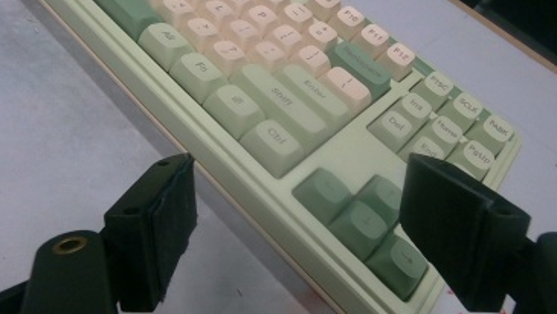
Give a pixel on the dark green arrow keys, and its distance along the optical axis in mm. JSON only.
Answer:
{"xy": [362, 215], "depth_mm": 125}

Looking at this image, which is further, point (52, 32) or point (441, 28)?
point (441, 28)

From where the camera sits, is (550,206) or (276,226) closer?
(276,226)

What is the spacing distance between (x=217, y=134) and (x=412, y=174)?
0.077 m

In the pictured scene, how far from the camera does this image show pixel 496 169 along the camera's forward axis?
17.2 cm

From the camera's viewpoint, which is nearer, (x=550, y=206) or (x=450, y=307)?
(x=450, y=307)

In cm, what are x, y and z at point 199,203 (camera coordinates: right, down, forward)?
(-3.4, 2.0, 13.9)

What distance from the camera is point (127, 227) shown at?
0.064m

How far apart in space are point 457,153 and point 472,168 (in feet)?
0.034

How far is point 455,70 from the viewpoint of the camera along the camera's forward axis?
0.289 meters

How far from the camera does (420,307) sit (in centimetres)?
11.9

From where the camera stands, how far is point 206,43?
15.8 centimetres

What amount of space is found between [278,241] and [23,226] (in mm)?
92

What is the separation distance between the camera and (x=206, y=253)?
0.128 m

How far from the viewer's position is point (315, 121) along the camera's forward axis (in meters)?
0.146

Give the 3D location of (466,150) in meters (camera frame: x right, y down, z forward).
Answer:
(0.090, -0.003, 0.161)

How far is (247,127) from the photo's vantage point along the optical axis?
13.9 centimetres

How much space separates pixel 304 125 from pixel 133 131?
7.7cm
